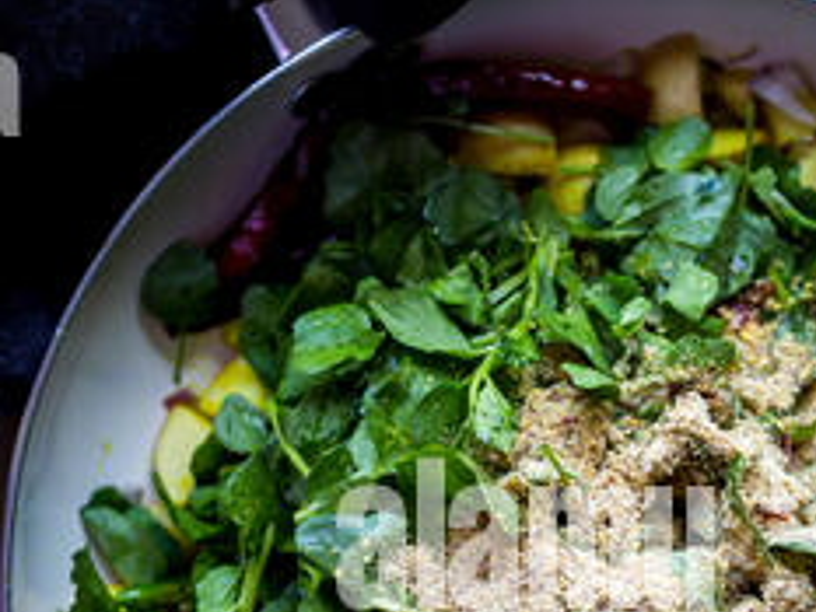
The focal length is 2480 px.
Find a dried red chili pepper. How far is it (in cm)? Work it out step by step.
Pixel: (471, 89)
Opposite edges: (306, 89), (646, 92)
Size in the image = √((646 - 306)² + (92 - 89)²) = 340 px
Physical size ≈ 7.9 cm
Distance = focal length × physical size / size in the image = 2480 × 7.9 / 340 = 57.6 cm
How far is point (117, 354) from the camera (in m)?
0.583
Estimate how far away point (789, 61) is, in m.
0.585
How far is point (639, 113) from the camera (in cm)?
59.0
